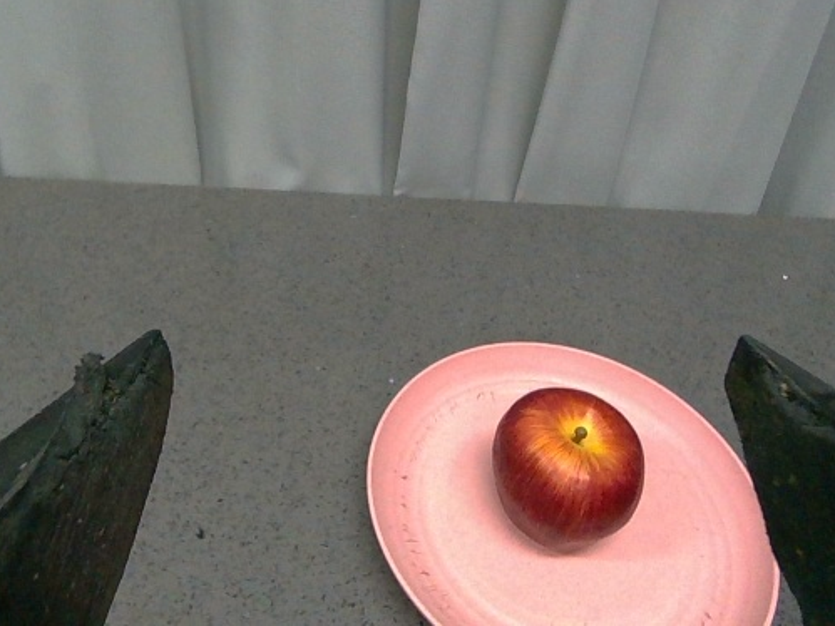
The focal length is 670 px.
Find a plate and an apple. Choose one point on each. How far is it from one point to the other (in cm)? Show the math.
Plate: pixel (690, 559), depth: about 36.7 cm
Apple: pixel (568, 451), depth: about 34.0 cm
Gap in the image plane: about 10.3 cm
Depth gap = 36.7 - 34.0 = 2.7 cm
Total distance = sqrt(gap in the image plane^2 + depth gap^2) = sqrt(10.3^2 + 2.7^2) = 10.6 cm
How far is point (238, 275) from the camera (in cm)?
56.6
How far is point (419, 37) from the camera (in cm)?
59.1
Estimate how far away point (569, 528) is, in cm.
33.4
